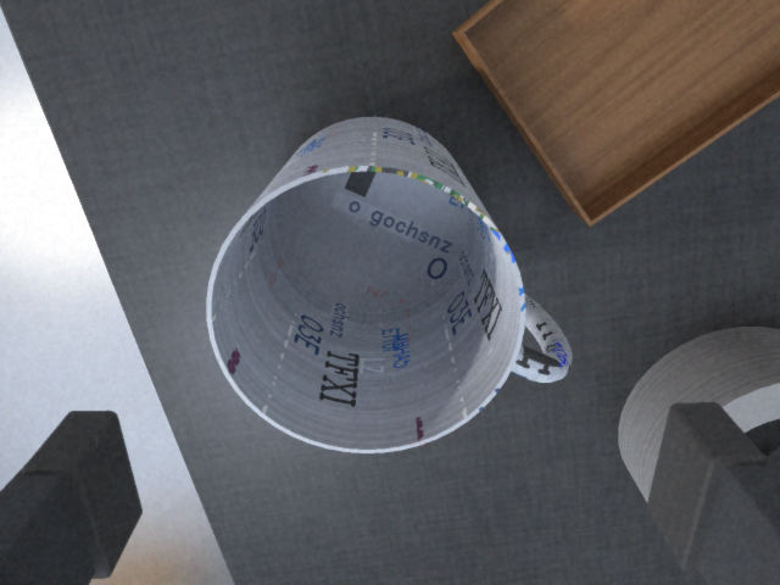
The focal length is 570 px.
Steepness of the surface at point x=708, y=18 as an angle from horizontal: 0 deg
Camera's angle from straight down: 23 deg
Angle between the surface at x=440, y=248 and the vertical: 90 deg
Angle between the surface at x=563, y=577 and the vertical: 90 deg
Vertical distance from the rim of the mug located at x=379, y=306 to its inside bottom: 10 cm
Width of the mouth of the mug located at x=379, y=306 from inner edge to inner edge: 9 cm
